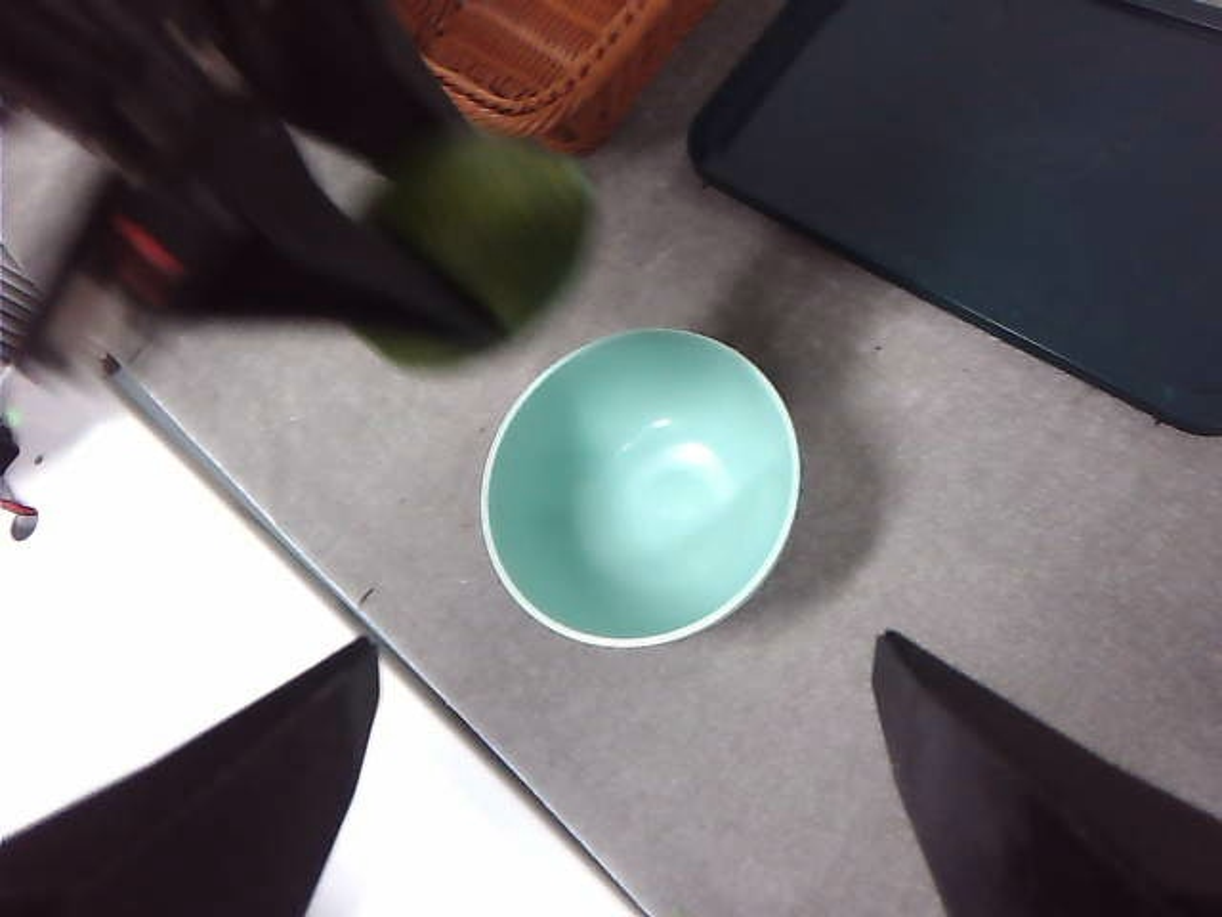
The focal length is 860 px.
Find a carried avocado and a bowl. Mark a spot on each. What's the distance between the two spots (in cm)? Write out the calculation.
Carried avocado: pixel (478, 241), depth ~ 19.2 cm
Bowl: pixel (640, 484), depth ~ 36.4 cm
Offset in the image plane ~ 7.2 cm
Depth offset = 36.4 - 19.2 = 17.2 cm
Straight-line distance = sqrt(offset in the image plane**2 + depth offset**2) = sqrt(7.2**2 + 17.2**2) = 18.6 cm
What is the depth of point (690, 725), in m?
0.330
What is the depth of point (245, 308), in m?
0.182
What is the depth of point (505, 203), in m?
0.192
